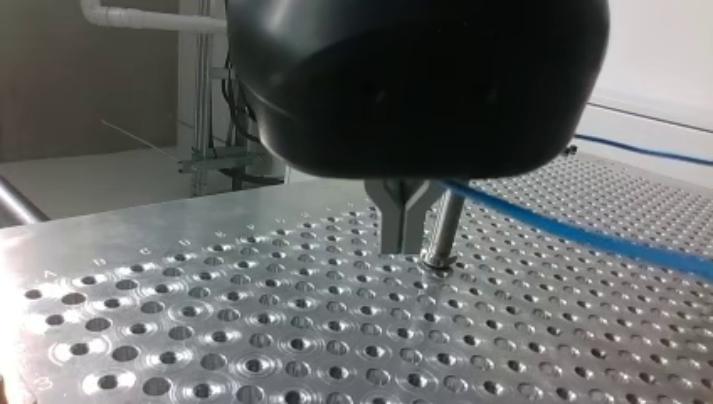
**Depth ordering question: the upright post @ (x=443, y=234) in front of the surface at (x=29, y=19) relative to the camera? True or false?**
True.

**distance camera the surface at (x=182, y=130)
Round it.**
Looks like 2.56 meters.

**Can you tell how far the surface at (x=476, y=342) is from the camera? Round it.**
Close to 0.21 meters.

